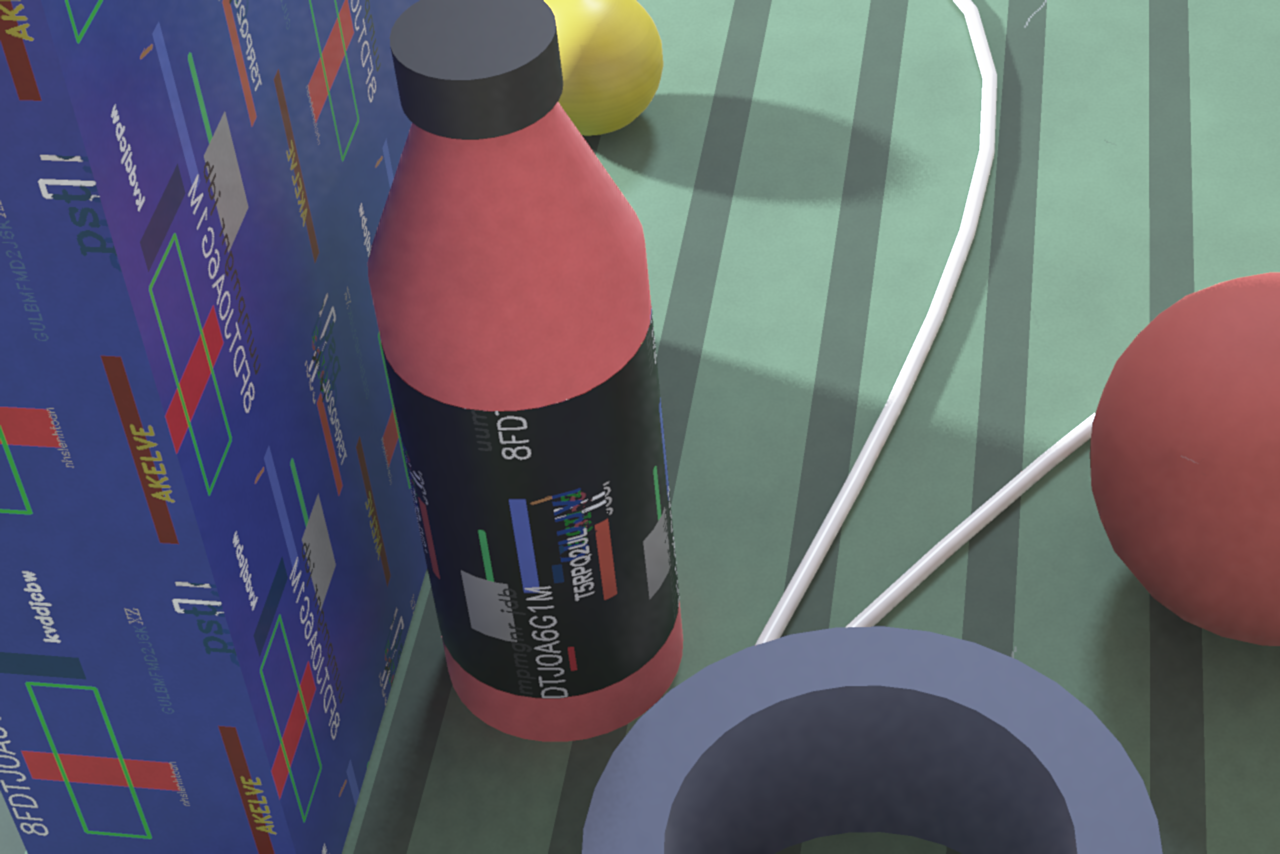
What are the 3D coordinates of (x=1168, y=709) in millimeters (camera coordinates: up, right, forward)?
(-62, 115, 510)

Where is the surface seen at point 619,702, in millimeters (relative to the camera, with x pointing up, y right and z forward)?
(-60, -4, 512)

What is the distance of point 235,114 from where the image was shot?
40.8 cm

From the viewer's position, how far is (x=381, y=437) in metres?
0.51

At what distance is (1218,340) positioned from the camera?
0.49 meters

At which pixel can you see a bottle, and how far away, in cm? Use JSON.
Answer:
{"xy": [524, 382], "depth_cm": 44.2}

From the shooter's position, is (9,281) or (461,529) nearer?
(9,281)

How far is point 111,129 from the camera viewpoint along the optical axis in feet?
1.16

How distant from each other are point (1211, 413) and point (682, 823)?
137mm

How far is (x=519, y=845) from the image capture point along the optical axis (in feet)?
1.63

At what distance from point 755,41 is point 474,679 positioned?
26.6 centimetres

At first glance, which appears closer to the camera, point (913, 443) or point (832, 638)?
point (832, 638)

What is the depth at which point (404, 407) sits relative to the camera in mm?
462

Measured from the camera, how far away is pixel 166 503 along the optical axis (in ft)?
1.30

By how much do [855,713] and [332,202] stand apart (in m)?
0.14

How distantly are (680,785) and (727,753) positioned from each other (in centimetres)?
1.7

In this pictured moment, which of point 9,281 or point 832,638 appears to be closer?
point 9,281

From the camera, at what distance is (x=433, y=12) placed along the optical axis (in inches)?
16.69
